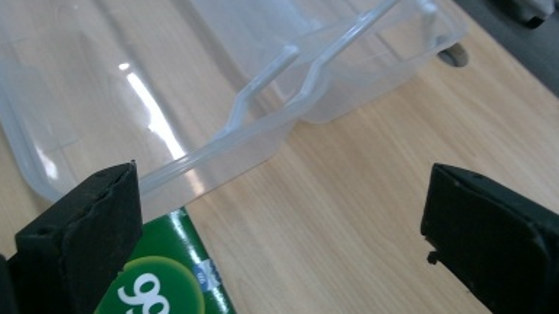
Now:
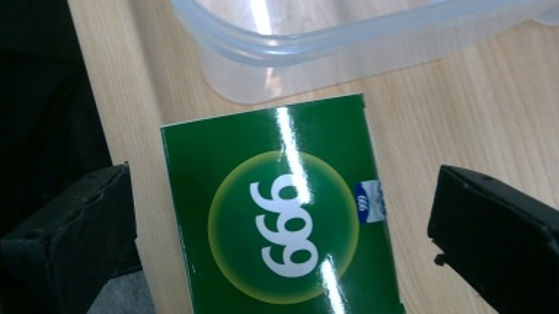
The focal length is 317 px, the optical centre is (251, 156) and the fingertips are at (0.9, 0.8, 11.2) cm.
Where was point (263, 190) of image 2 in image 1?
[128, 290]
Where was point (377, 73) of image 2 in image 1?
[227, 181]
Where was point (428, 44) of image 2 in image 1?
[253, 151]
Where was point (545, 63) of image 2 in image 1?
[336, 144]
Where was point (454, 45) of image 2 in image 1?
[273, 147]
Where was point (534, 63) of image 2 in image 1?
[330, 145]
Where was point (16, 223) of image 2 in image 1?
out of view
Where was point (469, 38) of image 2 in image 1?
[280, 139]
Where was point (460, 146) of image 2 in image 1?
[302, 213]
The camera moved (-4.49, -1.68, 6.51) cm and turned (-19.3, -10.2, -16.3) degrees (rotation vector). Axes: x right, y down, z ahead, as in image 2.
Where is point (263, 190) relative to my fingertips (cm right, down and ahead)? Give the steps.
Same point in image 1: (128, 290)
Lens distortion: small
Corrected for the turn = (128, 290) rotated by (19.3, 10.2, 16.3) degrees = (180, 146)
Parallax in x = 180 - 263 = -83 px
Pixels from centre = 180 - 251 = -71 px
Depth = (focal length * move right - pixels from centre * move ahead) / parallax = (317 * (-4.49) - (-71) * 6.51) / (-83) = (-1423.33 - (-462.21)) / (-83) = -961.12 / (-83) = 11.6 cm
Right of the camera = (x - centre x) * depth / focal length = (263 - 251) * 11.6 / 317 = 0.4 cm
Down from the camera = (y - centre y) * depth / focal length = (190 - 156) * 11.6 / 317 = 1.2 cm
From the fingertips = (right, down, depth) - fingertips = (0.4, 1.2, 11.6) - (0.9, 0.8, 11.2) = (-0.5, 0.4, 0.4) cm
Between the fingers? yes
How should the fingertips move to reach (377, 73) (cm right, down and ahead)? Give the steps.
Same point in image 1: (227, 181)
Lens distortion: small
Corrected for the turn = (227, 181) rotated by (19.3, 10.2, 16.3) degrees = (293, 74)
Parallax in x = 293 - 377 = -84 px
Pixels from centre = 293 - 251 = 42 px
Depth = (focal length * move right - pixels from centre * move ahead) / parallax = (317 * (-4.49) - 42 * 6.51) / (-84) = (-1423.33 - 273.42) / (-84) = -1696.75 / (-84) = 20.2 cm
Right of the camera = (x - centre x) * depth / focal length = (377 - 251) * 20.2 / 317 = 8.0 cm
Down from the camera = (y - centre y) * depth / focal length = (73 - 156) * 20.2 / 317 = -5.3 cm
From the fingertips = (right, down, depth) - fingertips = (8.0, -5.3, 20.2) - (0.9, 0.8, 11.2) = (7.1, -6.1, 9.0) cm
Between the fingers? no
